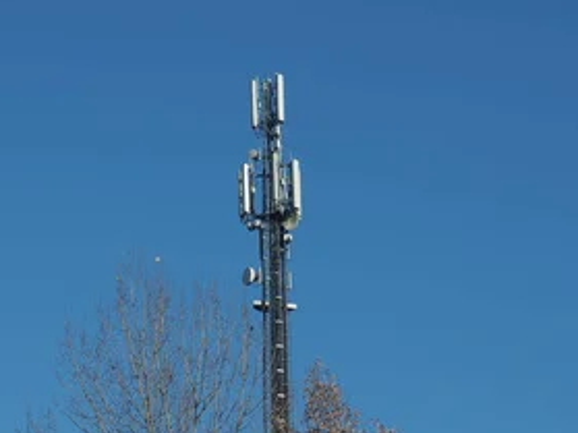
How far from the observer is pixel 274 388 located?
3044cm

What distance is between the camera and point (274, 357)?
3148 centimetres

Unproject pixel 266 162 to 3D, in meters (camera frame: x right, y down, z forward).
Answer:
(-0.50, -1.18, 34.71)

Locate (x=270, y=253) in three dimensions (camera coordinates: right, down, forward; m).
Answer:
(-0.40, 0.80, 33.62)

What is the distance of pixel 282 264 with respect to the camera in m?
33.4

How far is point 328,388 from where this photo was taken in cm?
2281

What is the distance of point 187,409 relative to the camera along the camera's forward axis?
25.0m

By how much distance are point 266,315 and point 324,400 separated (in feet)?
32.0

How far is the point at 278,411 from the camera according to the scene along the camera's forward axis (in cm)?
2612

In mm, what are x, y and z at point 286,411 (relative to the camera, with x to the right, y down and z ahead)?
(-35, 3305, 26760)

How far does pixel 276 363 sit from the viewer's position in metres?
31.4

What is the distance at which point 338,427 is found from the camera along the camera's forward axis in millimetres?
22532
